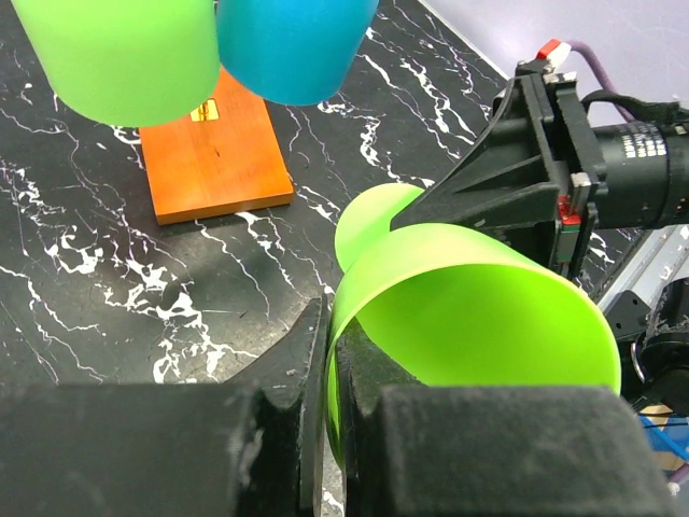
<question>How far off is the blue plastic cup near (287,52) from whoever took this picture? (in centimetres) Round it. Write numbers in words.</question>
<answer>Twenty-one centimetres.</answer>
